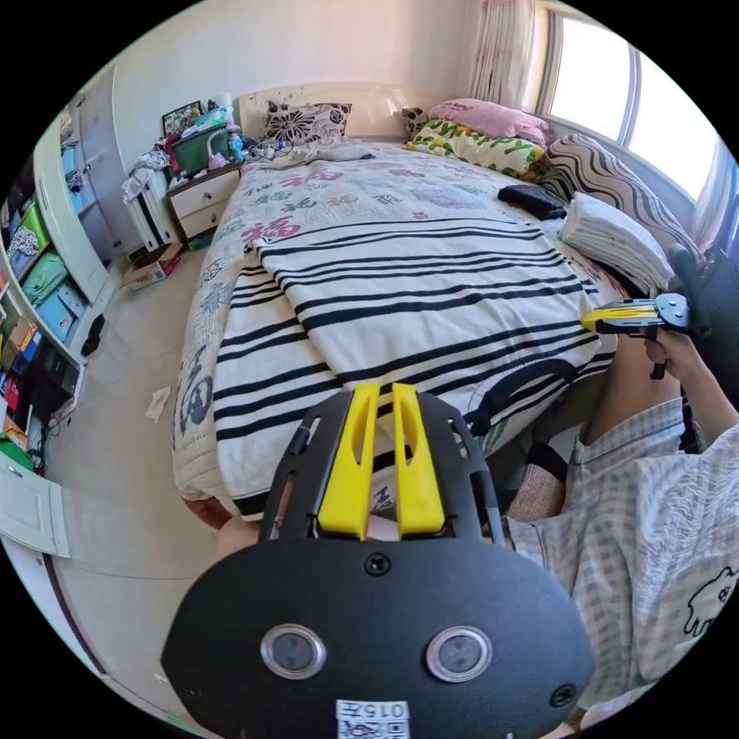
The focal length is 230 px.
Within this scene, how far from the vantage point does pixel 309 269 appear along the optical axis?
0.283 m

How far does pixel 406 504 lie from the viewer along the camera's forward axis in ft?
0.207

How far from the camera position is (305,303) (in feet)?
0.786

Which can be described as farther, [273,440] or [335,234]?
[335,234]

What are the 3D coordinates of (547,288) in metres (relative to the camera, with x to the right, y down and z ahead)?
(0.283, -0.134, 0.298)

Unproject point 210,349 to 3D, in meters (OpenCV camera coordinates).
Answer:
(-0.185, -0.024, 0.238)

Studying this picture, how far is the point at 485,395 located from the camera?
21.9cm

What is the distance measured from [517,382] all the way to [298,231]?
1.515 ft

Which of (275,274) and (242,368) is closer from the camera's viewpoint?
(242,368)

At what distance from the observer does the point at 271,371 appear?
8.16 inches

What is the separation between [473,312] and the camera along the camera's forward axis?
0.255 metres

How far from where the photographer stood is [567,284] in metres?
0.309

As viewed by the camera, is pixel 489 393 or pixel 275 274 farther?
pixel 275 274

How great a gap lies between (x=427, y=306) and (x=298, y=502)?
23.5cm

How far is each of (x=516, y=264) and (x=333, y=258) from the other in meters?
0.296

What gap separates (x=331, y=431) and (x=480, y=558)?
0.223ft

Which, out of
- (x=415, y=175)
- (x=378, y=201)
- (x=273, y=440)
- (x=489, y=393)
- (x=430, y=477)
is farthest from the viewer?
(x=415, y=175)

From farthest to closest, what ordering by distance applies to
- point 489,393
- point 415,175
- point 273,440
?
1. point 415,175
2. point 489,393
3. point 273,440

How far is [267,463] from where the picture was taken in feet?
0.555

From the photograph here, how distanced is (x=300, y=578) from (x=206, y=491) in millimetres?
226

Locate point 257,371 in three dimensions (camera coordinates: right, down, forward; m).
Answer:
(-0.104, 0.001, 0.207)

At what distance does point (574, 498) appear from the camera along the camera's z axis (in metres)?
0.285
